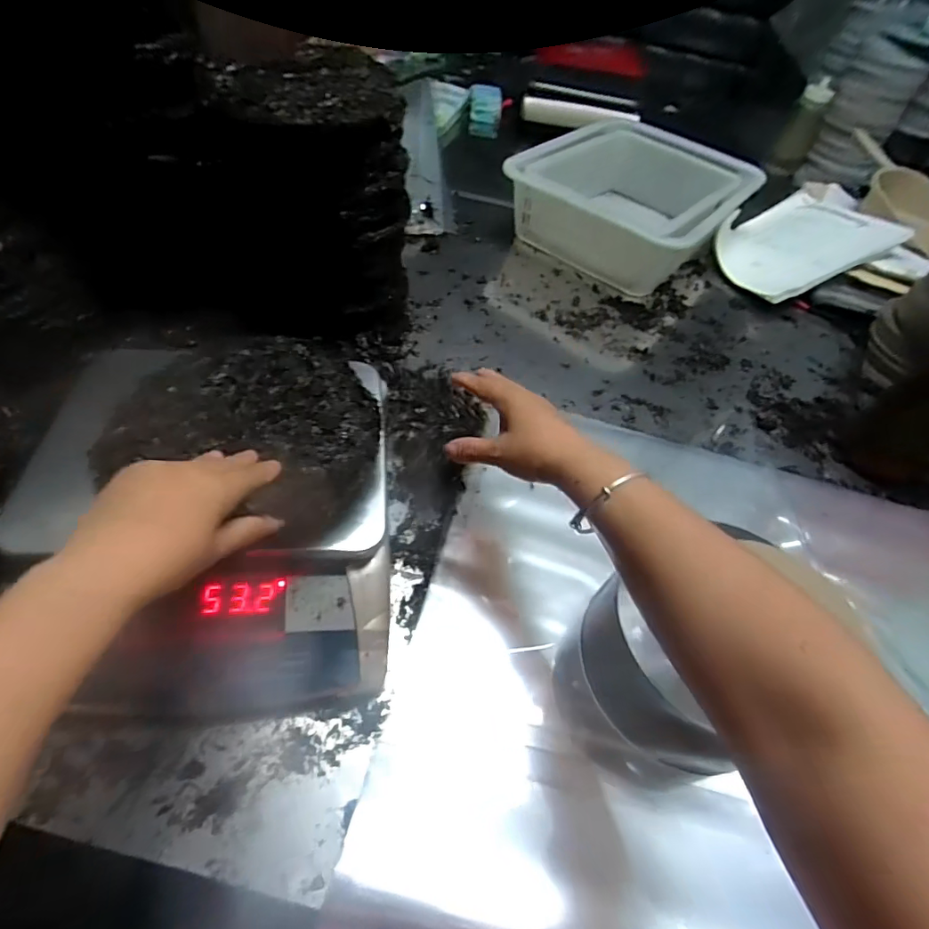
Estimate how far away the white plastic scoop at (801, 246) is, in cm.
95.9
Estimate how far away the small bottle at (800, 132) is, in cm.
123.1
